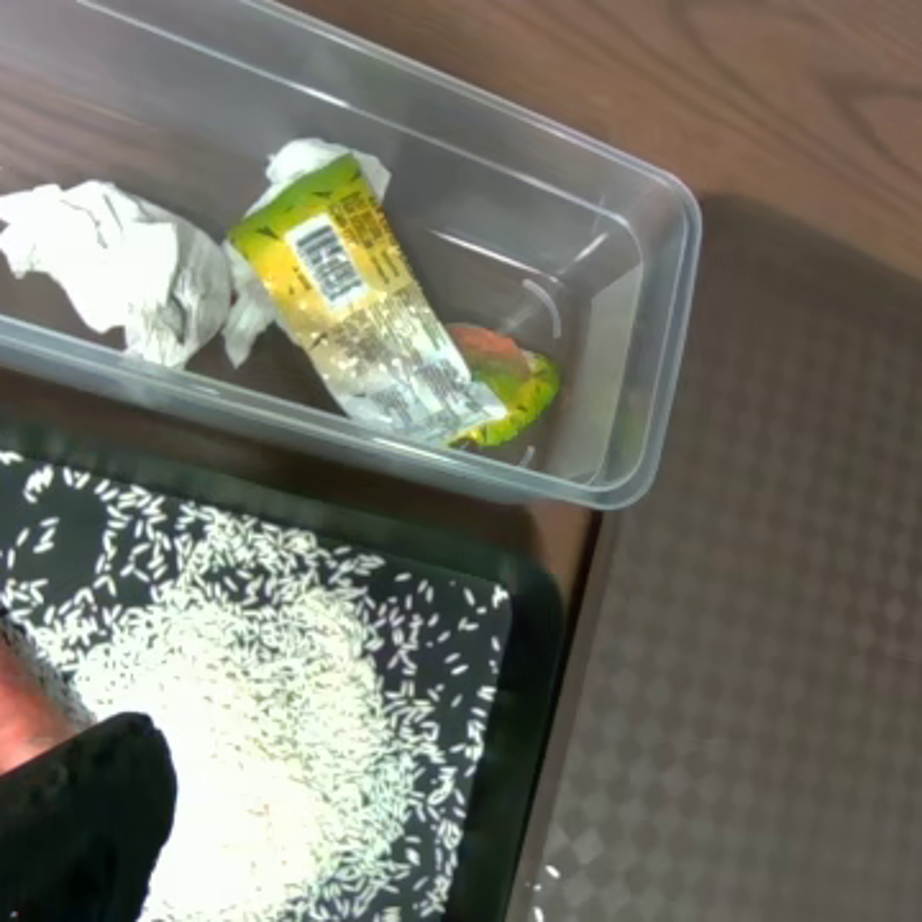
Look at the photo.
the carrot at [16, 726] lateral displacement relative to the gripper (cm; positive means left) = +18.3
fingers to the carrot at [16, 726] forward along the gripper's pointing direction (cm) = 14.1
